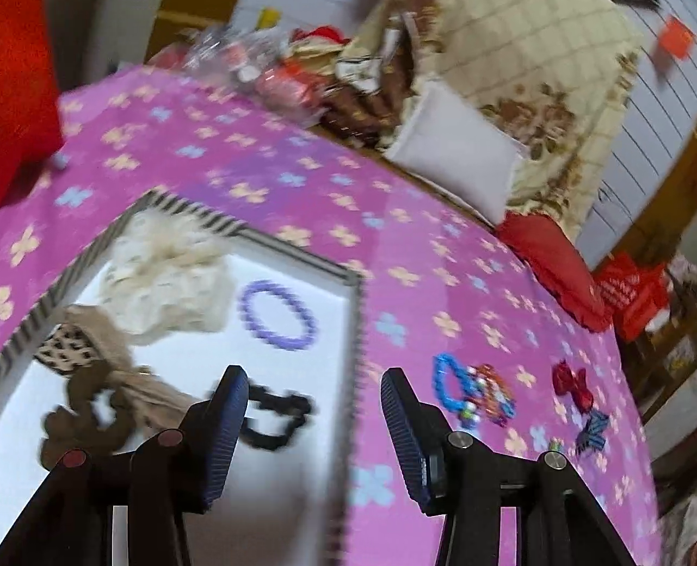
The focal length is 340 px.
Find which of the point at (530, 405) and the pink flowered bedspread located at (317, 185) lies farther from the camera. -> Looks like the pink flowered bedspread located at (317, 185).
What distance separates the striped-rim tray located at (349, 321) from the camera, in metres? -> 0.298 metres or so.
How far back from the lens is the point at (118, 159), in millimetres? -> It's roughly 328 millimetres from the lens.
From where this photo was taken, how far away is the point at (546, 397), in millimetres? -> 396 millimetres from the camera.
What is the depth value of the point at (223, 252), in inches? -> It's 11.1 inches away.
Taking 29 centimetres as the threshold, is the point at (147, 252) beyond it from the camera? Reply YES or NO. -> NO.
